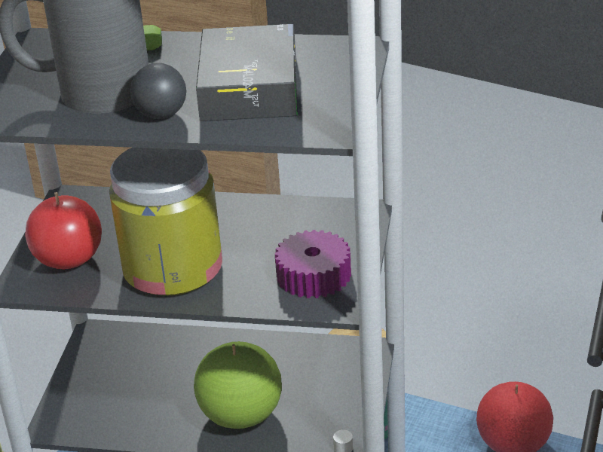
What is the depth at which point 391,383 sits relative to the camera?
47.49 inches

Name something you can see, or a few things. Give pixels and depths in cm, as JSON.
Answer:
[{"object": "gear", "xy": [313, 264], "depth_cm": 98.7}, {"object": "jar", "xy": [165, 219], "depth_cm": 95.3}]

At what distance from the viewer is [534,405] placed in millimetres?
1238

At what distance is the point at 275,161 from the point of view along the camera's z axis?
2.976m

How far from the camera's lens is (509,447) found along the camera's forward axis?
1239 mm

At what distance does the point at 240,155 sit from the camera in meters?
2.936

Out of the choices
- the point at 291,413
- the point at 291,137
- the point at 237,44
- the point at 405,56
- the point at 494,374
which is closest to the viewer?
the point at 291,137

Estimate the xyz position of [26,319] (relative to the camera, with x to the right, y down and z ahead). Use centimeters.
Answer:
(-62.5, 21.3, 290.4)

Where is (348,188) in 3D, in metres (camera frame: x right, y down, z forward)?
(0.121, -0.096, 3.270)

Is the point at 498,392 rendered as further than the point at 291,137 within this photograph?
Yes

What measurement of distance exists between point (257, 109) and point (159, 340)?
0.363 m

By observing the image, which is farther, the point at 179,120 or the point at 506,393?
the point at 506,393

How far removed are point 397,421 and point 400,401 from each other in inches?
0.98

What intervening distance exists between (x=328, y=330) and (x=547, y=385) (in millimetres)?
494

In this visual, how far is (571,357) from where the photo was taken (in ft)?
8.860

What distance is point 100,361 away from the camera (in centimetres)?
117.9

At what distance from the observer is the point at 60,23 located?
0.895 metres

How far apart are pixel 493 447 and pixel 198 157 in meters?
0.469
